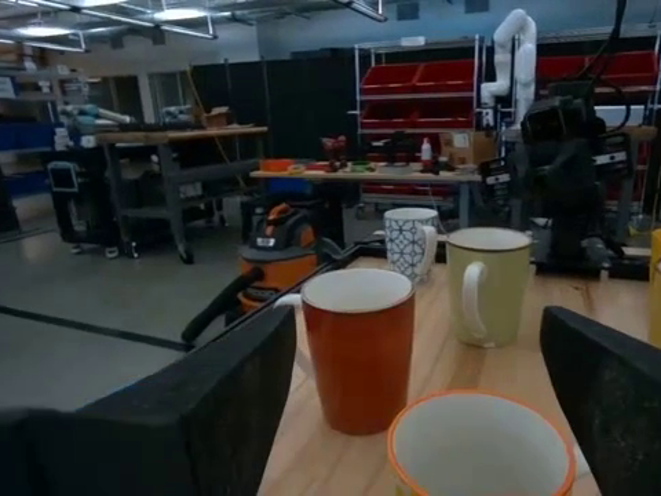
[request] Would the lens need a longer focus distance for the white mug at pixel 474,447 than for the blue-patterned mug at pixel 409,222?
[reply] no
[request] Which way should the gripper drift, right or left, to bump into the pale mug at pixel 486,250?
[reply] right
